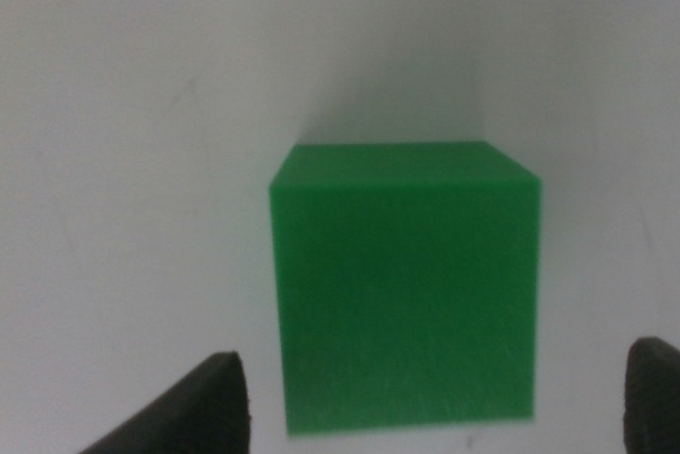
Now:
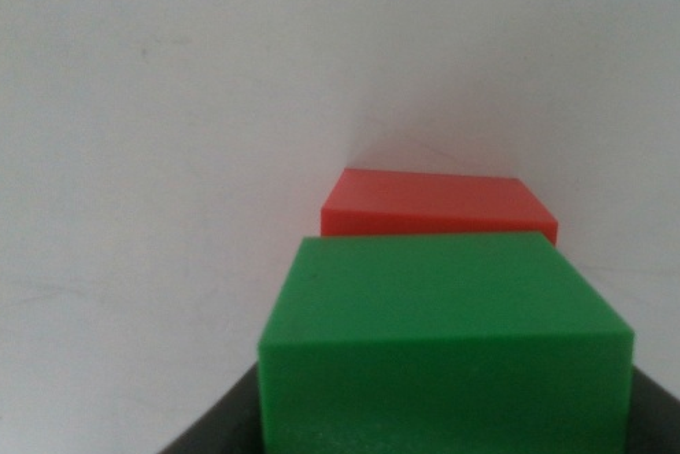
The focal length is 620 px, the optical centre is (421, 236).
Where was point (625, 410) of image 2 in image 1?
on the gripper
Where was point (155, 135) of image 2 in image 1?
out of view
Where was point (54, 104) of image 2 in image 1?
out of view
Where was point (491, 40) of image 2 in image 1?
out of view
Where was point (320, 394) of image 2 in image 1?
moved
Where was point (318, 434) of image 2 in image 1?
moved
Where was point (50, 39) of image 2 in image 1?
out of view
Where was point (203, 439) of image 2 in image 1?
on the gripper
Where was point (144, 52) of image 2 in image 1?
out of view
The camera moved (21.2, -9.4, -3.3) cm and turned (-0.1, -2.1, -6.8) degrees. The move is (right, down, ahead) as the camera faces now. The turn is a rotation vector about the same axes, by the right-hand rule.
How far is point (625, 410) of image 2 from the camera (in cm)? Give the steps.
Match in image 1: it moves with the camera, so can't triangulate
Estimated depth ≈ 9.1 cm
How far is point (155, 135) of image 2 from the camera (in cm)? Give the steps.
Match in image 1: out of view, so can't triangulate
Estimated depth ≈ 16.5 cm
